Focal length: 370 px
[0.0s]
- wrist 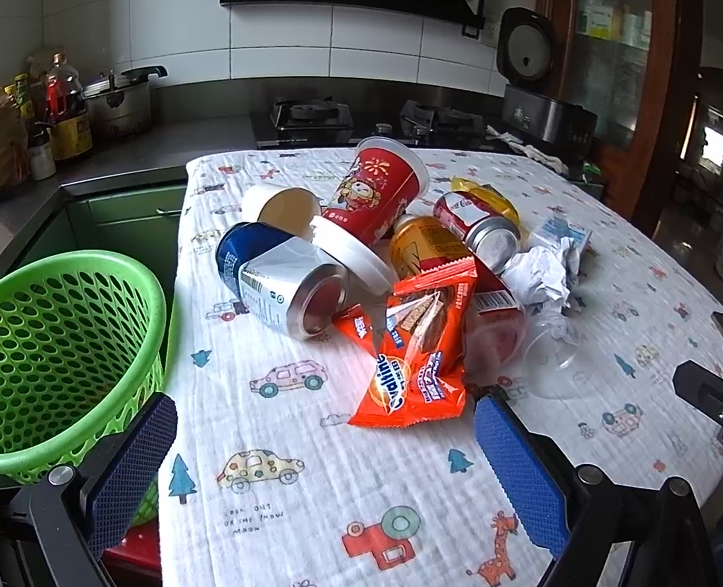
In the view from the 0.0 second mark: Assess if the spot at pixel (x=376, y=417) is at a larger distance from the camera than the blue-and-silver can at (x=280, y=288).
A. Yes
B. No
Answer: B
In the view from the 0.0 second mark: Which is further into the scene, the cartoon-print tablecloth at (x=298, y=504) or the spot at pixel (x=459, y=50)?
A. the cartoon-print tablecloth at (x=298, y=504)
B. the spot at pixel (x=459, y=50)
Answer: B
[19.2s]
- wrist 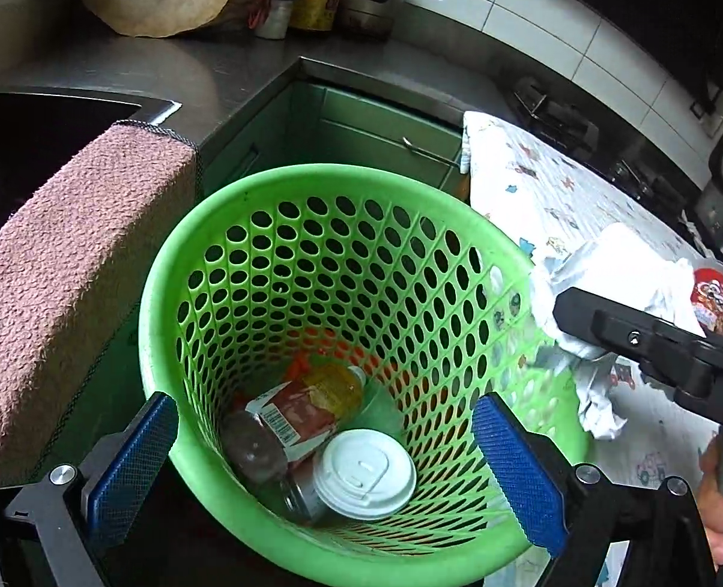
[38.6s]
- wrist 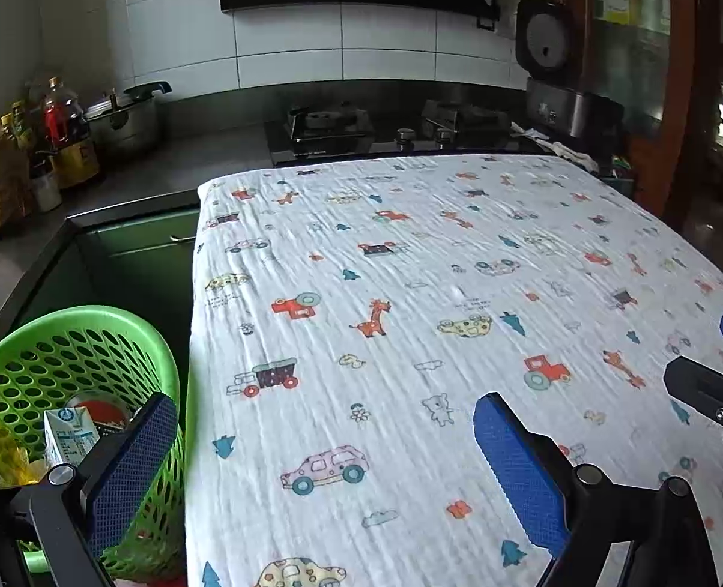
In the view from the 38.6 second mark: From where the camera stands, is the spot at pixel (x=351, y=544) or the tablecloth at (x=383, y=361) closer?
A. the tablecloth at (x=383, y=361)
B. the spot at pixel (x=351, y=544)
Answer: B
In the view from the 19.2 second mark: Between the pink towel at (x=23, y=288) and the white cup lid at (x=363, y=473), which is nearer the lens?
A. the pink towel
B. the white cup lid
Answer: A
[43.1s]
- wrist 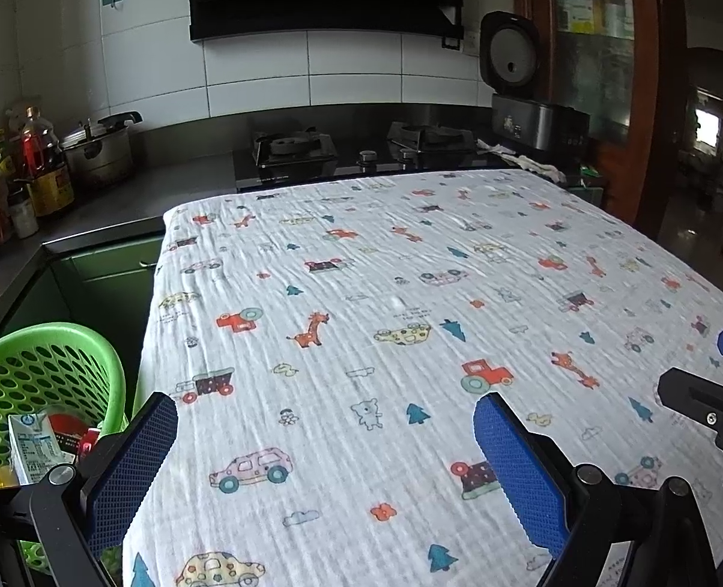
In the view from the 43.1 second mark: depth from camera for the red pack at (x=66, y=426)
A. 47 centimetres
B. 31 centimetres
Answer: B
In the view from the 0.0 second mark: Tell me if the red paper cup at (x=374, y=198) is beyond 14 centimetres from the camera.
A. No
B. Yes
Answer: B
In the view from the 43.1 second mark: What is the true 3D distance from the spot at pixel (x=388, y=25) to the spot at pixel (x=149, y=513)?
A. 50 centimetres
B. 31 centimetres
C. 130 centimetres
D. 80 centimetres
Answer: C
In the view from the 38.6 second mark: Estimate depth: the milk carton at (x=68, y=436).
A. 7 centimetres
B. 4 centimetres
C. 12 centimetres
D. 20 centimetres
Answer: D
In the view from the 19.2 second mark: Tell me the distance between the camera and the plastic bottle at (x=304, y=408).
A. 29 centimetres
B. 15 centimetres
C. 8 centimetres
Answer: A
